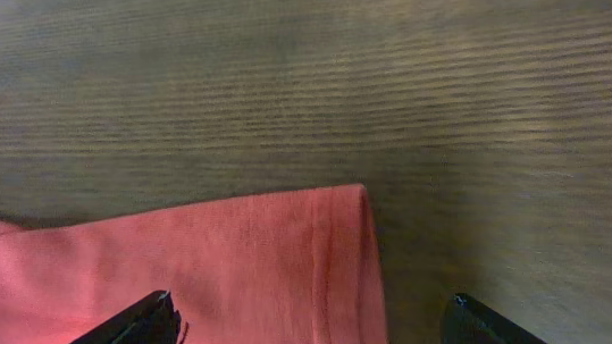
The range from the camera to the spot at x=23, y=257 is 14.4 centimetres.
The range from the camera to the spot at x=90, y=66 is 15.6 centimetres.
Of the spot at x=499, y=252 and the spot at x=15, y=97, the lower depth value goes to the spot at x=499, y=252.
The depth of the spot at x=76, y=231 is 14.2 centimetres.
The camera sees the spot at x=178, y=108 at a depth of 14.3 centimetres.
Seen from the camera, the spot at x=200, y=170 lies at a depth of 13.6 centimetres.
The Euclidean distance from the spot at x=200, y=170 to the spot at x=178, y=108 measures 2.7 centimetres.
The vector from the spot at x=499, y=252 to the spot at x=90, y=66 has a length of 17.1 centimetres.
